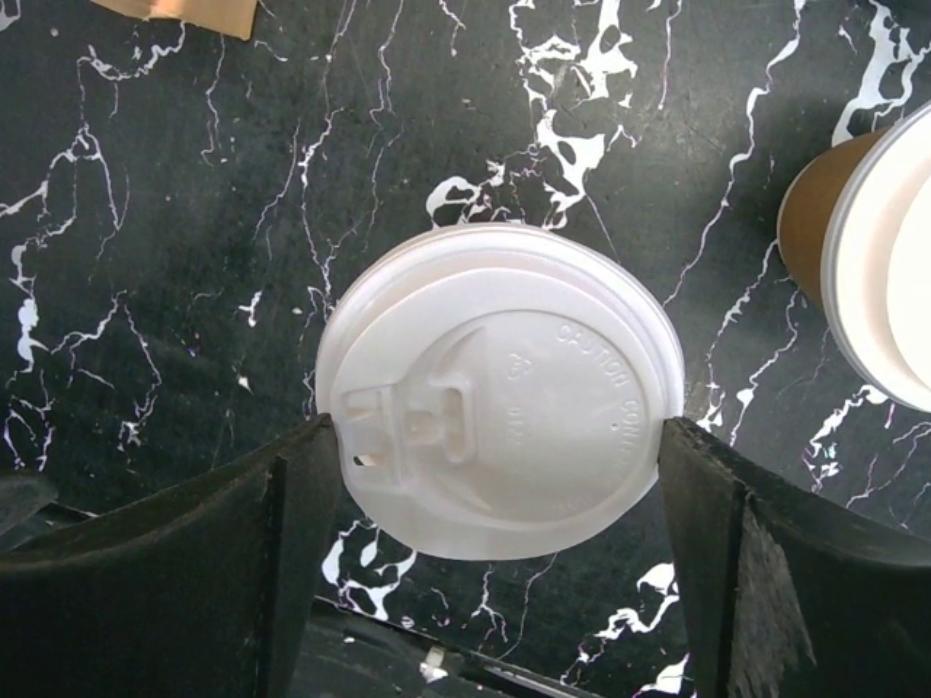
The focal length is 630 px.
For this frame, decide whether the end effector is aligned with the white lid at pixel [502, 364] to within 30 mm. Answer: Yes
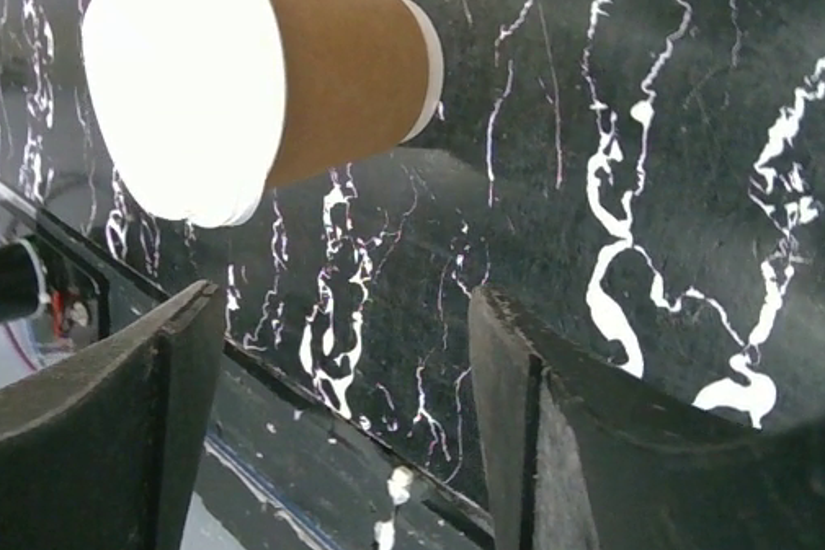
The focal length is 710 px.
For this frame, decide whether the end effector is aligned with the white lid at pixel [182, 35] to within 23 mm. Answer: No
